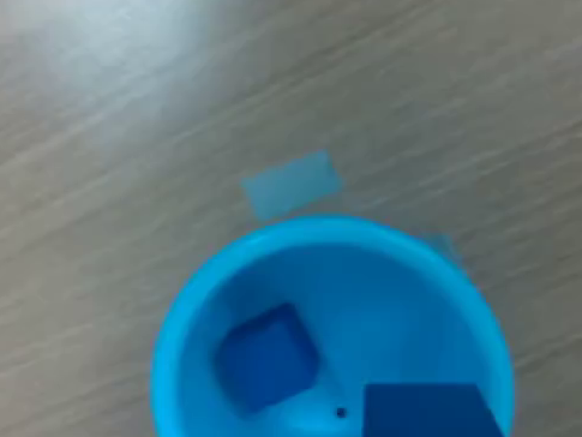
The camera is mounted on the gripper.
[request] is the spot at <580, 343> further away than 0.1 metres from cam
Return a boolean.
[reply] true
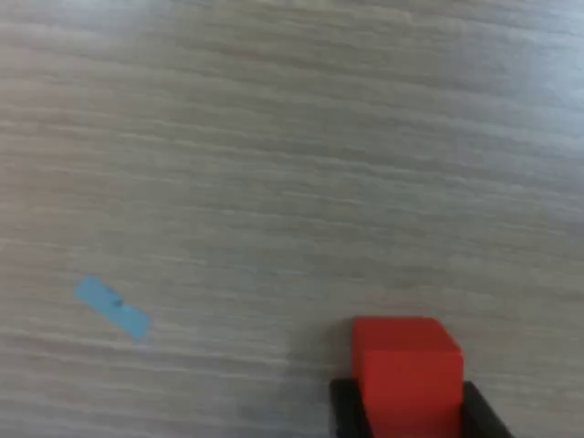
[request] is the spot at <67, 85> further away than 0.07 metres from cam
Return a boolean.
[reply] true
